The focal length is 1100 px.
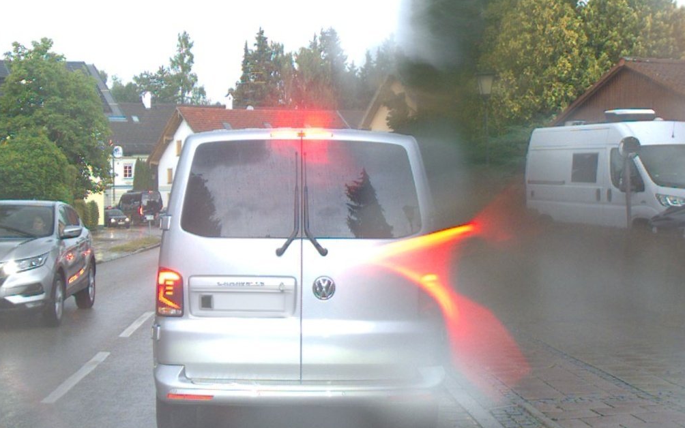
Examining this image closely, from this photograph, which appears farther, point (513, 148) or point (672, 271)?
point (513, 148)

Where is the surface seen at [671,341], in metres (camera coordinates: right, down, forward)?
(3.60, 1.33, 12.28)

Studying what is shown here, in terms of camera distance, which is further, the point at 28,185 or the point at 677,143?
the point at 28,185

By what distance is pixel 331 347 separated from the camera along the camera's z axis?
6.51 m

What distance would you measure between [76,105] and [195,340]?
1888 inches

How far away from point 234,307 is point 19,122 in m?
46.8

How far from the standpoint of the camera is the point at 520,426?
7.57m

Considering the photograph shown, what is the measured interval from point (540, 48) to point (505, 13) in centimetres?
245

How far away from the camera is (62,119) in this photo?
51358 millimetres

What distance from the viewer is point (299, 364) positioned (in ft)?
21.4

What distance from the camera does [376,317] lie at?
6.59m

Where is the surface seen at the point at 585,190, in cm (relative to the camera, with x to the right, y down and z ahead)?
(457, -42, 2094)

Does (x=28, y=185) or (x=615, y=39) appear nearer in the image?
(x=615, y=39)

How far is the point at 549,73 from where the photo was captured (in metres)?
27.7

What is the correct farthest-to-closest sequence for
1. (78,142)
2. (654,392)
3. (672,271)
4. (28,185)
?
(78,142) → (28,185) → (672,271) → (654,392)

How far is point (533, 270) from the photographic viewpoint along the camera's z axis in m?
22.0

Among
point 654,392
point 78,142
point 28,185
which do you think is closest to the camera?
point 654,392

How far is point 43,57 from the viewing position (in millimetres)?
52500

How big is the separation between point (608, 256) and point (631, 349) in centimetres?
537

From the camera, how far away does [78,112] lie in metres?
53.6

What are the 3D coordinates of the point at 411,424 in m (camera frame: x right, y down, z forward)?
(0.40, 1.18, 6.47)

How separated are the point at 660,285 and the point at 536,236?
23.7ft

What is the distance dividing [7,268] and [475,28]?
64.4ft
